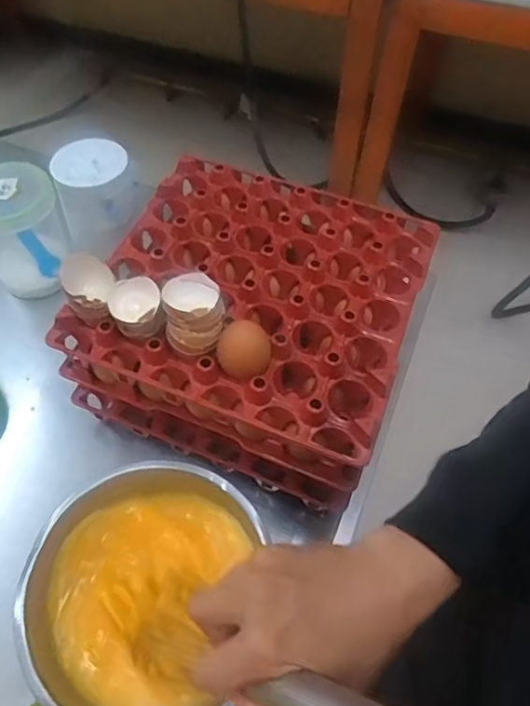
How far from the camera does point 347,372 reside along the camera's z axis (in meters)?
0.474

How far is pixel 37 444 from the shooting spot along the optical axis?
1.900 feet

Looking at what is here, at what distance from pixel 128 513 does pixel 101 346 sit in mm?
157

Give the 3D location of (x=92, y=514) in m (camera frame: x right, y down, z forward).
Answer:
(-0.157, 0.146, 0.509)

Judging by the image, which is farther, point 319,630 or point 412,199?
point 412,199

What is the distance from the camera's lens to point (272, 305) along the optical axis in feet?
1.699

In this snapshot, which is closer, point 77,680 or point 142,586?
point 77,680

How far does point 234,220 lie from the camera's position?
22.73 inches

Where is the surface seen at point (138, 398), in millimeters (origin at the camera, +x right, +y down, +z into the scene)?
(-114, 40, 501)

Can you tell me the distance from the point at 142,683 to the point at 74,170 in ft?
1.678

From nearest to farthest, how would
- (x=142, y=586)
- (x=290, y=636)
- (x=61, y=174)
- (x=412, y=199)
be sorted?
1. (x=290, y=636)
2. (x=142, y=586)
3. (x=61, y=174)
4. (x=412, y=199)

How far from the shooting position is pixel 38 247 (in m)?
0.669

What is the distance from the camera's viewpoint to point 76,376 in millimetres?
514

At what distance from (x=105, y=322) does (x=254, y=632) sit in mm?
280

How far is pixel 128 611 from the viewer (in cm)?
45.3

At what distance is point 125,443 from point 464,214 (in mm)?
1913

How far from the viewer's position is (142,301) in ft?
1.513

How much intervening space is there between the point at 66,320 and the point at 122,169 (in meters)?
0.238

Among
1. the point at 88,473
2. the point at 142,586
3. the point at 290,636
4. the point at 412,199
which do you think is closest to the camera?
the point at 290,636

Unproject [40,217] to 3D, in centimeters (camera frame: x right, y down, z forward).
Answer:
(-25.4, -15.4, 61.4)

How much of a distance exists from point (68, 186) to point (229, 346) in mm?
312

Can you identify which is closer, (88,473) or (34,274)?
(88,473)

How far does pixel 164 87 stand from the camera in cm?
250.3
